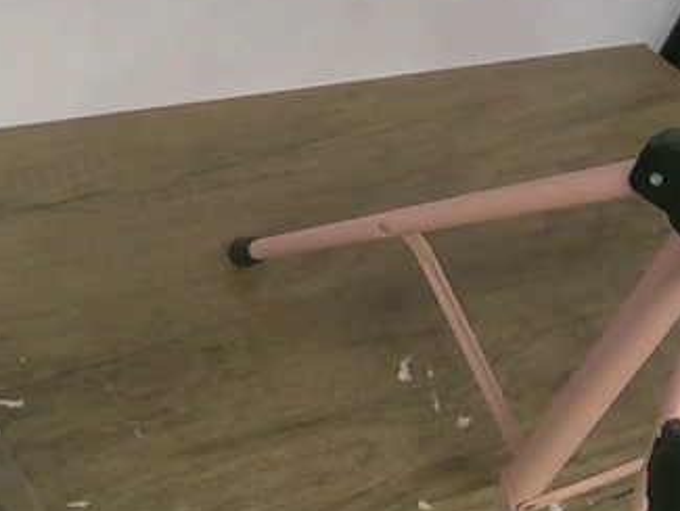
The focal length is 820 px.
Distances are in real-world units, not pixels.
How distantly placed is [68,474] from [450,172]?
38.5cm

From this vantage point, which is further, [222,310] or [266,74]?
[266,74]

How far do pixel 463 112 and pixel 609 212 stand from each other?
0.501 feet

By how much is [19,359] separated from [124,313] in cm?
6.9

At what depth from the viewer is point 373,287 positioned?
0.565 m

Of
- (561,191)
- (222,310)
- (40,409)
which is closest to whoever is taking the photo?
(561,191)

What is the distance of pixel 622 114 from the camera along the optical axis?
31.36 inches

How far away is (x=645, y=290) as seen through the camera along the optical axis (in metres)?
0.323

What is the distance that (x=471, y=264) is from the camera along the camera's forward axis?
605 millimetres

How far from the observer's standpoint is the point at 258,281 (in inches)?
21.47

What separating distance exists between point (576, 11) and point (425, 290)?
0.401 metres

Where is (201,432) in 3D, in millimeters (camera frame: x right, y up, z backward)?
(-77, -97, -459)

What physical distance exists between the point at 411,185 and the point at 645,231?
19.1 cm

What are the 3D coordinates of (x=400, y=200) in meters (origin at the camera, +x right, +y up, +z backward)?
(0.045, 0.043, -0.636)

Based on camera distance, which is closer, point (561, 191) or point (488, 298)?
point (561, 191)

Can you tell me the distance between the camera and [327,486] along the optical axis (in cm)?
45.7

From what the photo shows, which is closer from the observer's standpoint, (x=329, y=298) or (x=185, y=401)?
(x=185, y=401)

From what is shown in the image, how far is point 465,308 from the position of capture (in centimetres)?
57.3

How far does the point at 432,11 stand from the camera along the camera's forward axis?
0.723 m

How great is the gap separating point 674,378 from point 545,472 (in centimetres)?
13.8

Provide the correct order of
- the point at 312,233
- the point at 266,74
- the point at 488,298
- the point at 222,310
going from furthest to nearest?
the point at 266,74 > the point at 488,298 > the point at 222,310 > the point at 312,233

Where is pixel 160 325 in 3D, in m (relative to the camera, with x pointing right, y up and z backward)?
(-0.111, -0.043, -0.502)

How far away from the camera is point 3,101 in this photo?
57.7cm
